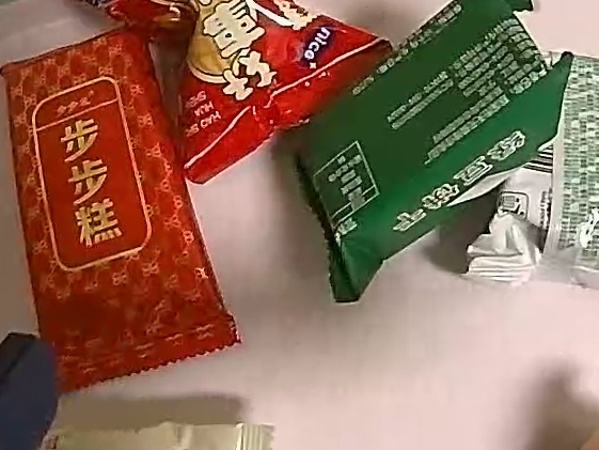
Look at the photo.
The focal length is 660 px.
Width-wise, the green snack packet @ column 462, row 106 comes in at 0.042 metres.
The segment joining the green snack packet @ column 462, row 106 and the pale green packet @ column 586, row 212 has a length of 0.045 metres.
The estimated length of the green snack packet @ column 462, row 106 is 0.069 metres.
The estimated depth of the green snack packet @ column 462, row 106 from the camera is 0.150 metres.
